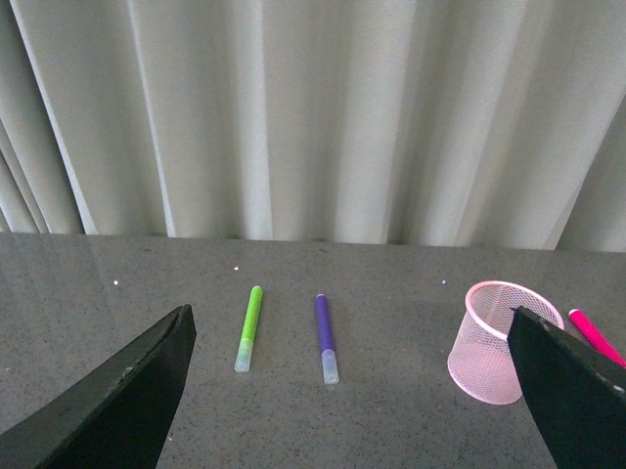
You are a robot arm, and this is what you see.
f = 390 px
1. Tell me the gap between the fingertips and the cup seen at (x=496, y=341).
approximately 30.9 cm
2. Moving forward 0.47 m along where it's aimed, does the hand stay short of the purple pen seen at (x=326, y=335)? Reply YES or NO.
NO
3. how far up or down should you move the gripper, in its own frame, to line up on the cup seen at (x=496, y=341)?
19.0 cm down
